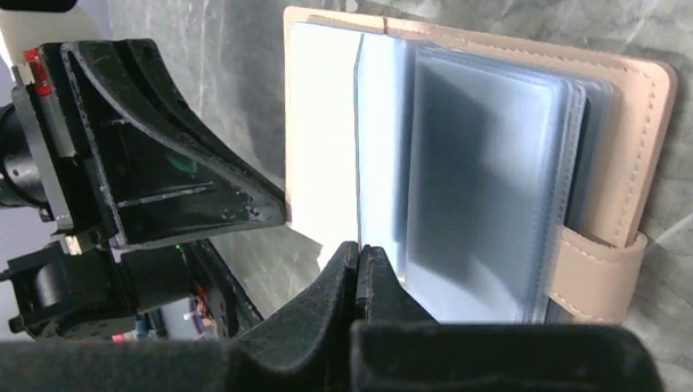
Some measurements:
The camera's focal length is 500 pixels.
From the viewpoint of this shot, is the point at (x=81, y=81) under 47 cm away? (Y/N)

Y

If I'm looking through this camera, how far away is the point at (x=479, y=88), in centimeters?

12.9 cm.

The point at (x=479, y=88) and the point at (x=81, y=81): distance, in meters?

Around 0.187 m.

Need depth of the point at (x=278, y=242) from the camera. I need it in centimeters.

I'd estimate 32.7 cm.

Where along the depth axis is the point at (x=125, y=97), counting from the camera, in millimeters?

236 mm or so.

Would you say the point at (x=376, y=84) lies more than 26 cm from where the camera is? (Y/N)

N

